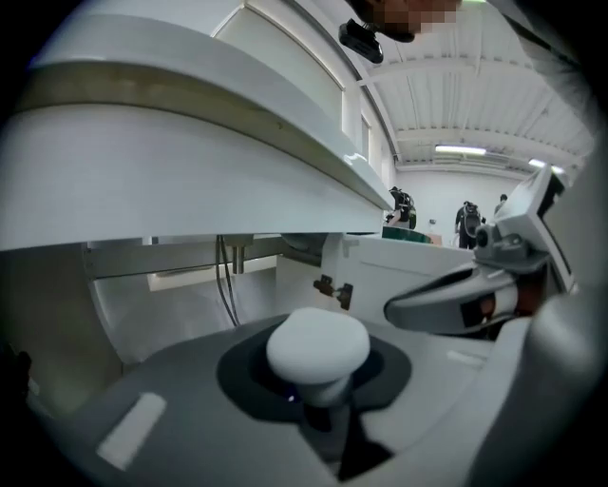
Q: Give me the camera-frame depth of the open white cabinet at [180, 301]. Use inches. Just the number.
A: 16.6
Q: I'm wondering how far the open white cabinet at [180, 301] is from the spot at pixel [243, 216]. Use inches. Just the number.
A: 22.8
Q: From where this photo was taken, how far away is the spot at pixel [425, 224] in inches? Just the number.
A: 132.5
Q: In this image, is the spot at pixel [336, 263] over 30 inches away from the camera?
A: no
